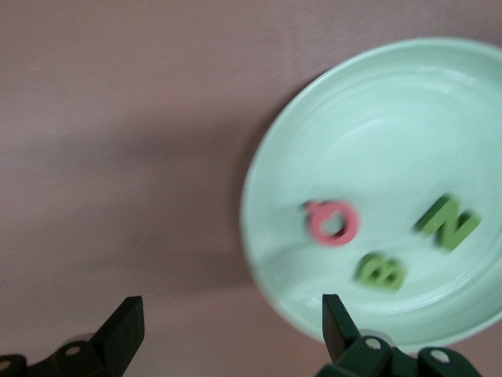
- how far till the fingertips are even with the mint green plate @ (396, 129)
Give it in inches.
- 1.4 in
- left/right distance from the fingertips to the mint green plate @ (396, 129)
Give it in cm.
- 10.1 cm to the right
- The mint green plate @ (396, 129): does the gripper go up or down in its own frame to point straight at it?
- up
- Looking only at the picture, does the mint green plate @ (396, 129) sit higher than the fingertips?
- yes
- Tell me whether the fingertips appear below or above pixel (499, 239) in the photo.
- below
